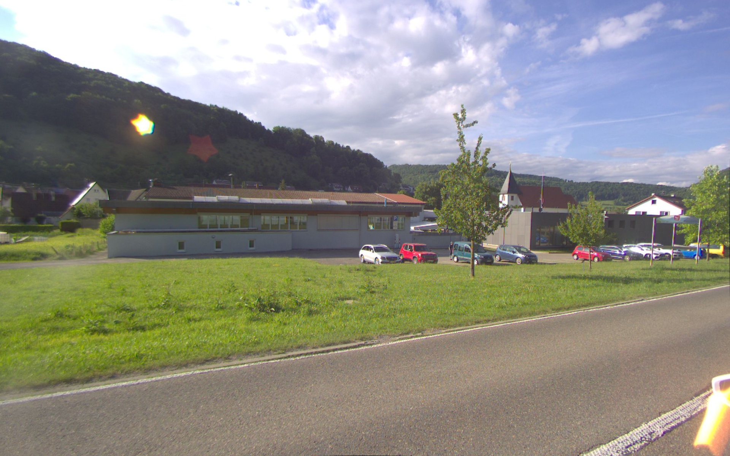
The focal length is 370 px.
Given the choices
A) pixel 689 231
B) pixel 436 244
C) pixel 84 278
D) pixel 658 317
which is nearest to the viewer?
pixel 658 317

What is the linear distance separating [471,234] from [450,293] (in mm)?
6670

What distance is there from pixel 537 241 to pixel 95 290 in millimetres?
51226

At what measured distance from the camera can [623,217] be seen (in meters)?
58.0

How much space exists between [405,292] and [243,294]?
438cm

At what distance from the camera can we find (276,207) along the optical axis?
3958 cm

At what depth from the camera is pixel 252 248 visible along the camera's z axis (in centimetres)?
3661

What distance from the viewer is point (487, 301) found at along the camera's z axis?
8113 millimetres

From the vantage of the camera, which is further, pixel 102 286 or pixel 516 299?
pixel 102 286

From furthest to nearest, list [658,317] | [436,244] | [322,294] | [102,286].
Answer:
[436,244]
[102,286]
[322,294]
[658,317]

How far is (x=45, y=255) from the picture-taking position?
29.3m

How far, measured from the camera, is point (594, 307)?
752 centimetres

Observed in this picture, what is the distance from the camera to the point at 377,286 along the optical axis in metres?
11.5

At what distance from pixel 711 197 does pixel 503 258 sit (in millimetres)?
17734

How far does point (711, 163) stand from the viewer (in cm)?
3226

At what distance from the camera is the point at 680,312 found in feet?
23.4

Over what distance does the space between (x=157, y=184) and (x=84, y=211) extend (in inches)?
1283

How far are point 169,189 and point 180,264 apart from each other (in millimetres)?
37302

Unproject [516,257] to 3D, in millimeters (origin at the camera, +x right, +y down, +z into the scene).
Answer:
(13107, 2257, 32886)

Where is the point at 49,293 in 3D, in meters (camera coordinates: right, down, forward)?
(-9.08, 1.73, 10.70)

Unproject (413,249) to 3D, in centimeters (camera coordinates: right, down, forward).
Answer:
(357, 139, 2915)

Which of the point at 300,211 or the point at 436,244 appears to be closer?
the point at 300,211

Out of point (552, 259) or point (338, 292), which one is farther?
point (552, 259)
